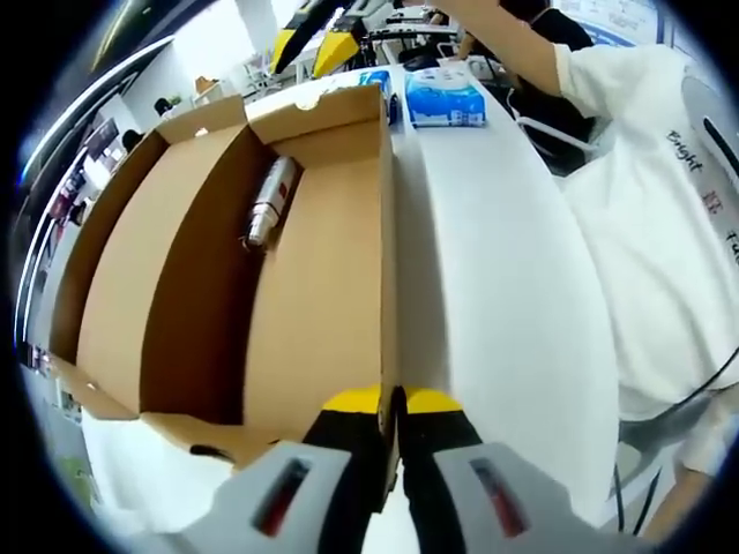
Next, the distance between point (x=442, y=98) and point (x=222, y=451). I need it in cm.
around 37.6 centimetres

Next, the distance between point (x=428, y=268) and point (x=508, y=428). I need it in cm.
around 13.4 centimetres

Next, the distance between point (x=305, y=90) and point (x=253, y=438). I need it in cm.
around 69.2 centimetres

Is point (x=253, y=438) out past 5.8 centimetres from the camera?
yes

